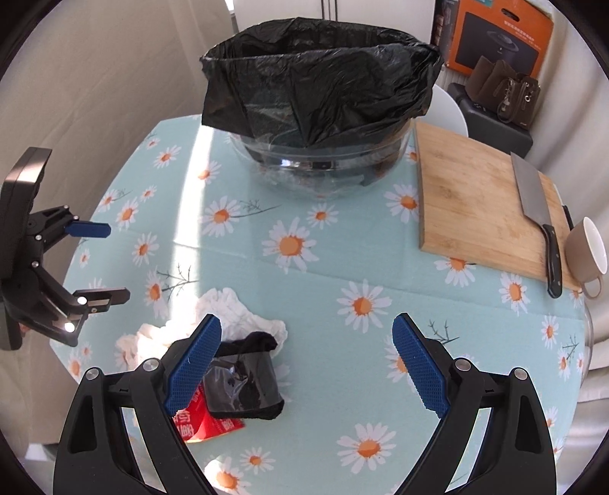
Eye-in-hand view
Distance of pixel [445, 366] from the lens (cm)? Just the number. 6.6
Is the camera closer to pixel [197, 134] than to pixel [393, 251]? No.
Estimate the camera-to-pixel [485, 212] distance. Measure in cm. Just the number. 24.3
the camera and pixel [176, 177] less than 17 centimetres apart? No.
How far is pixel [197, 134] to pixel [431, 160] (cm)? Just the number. 42.1
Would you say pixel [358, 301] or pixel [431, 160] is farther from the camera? pixel [431, 160]
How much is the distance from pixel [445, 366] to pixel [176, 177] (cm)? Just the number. 41.7
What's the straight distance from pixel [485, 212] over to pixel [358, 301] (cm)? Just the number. 21.7
